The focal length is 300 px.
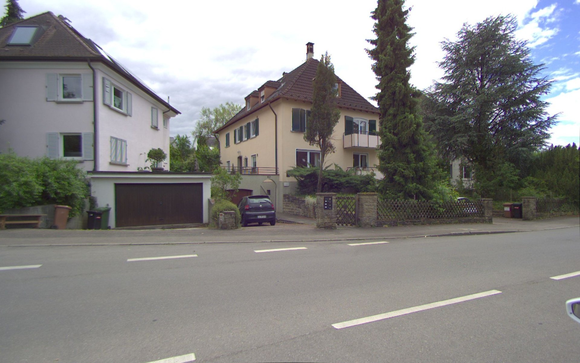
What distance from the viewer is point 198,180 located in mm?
15908

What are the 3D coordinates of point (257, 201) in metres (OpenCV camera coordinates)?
(-1.68, 0.82, 14.50)

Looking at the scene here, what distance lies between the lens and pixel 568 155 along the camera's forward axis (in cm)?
1984

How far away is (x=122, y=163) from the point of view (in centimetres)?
1712

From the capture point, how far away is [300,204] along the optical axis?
18.4m

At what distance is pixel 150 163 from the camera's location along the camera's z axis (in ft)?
61.9

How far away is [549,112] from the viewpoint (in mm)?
22234

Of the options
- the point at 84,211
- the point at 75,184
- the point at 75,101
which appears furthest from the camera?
the point at 75,101

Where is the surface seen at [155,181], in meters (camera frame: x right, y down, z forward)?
(-7.09, -0.10, 15.41)

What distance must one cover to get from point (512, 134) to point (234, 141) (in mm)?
23191

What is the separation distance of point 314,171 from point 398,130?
6.39m

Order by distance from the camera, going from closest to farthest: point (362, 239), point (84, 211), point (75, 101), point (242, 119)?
point (362, 239), point (84, 211), point (75, 101), point (242, 119)

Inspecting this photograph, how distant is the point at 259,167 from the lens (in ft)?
78.1

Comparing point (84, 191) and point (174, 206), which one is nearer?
point (84, 191)

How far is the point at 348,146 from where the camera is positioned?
24.0 m

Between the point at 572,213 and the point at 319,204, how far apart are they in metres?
17.8

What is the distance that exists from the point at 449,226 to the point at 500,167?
12.9 metres

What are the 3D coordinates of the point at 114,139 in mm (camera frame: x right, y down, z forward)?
(-9738, -2318, 16327)

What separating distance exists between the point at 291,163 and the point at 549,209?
16446mm

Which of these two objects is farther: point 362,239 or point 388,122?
point 388,122

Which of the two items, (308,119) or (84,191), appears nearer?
(84,191)

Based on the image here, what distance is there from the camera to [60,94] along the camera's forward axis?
14.9 meters

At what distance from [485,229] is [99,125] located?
18.3 metres
